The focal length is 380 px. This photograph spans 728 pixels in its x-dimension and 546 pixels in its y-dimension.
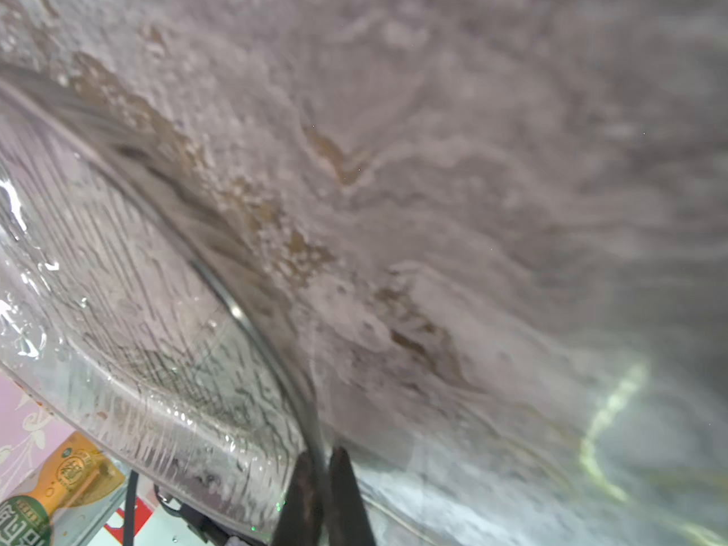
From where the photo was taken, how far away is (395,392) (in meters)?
0.074

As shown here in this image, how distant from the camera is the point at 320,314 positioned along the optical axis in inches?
2.78

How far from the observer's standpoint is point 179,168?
6.4cm

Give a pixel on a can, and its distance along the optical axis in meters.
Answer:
[26, 535], 0.260 meters

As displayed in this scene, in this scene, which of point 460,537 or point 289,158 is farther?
point 460,537

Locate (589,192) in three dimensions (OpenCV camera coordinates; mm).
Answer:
(21, -7, 39)

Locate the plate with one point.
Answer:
(39, 276)

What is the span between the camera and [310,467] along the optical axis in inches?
3.39

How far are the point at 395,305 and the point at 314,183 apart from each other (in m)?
0.022

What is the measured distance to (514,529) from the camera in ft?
0.274

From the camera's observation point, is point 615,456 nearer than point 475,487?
Yes

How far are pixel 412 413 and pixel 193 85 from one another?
6.5 cm

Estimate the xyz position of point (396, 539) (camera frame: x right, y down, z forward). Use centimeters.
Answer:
(0.9, 7.5, 11.9)

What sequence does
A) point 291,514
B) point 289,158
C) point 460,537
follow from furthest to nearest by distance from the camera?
point 460,537
point 291,514
point 289,158

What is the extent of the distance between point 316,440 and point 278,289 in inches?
1.58

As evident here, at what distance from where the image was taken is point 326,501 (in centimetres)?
8.1

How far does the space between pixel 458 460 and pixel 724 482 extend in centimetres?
3.7

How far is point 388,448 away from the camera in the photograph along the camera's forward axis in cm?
8.8

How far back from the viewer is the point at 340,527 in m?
0.071
